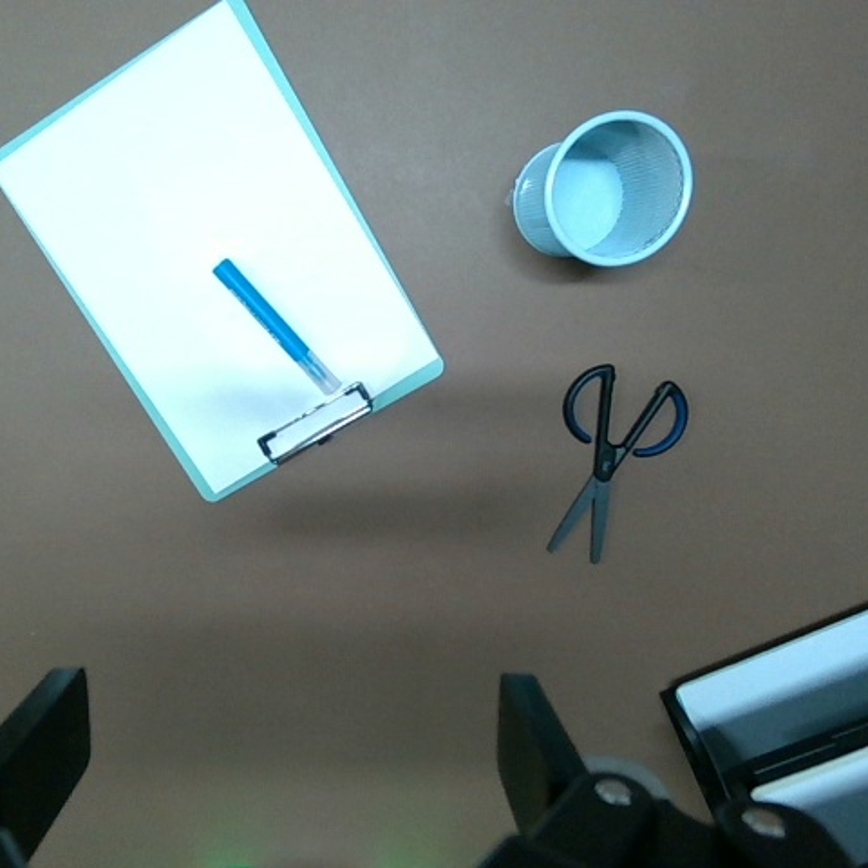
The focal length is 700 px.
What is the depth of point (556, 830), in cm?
9.6
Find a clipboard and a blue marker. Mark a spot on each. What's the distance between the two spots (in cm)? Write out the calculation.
Clipboard: at (187, 163), depth: about 51.3 cm
Blue marker: at (226, 272), depth: about 52.0 cm
Offset in the image plane: about 8.4 cm
Depth offset = 52.0 - 51.3 = 0.7 cm
Total distance = sqrt(offset in the image plane^2 + depth offset^2) = sqrt(8.4^2 + 0.7^2) = 8.4 cm
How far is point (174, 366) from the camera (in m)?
0.547
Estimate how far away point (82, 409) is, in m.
0.558
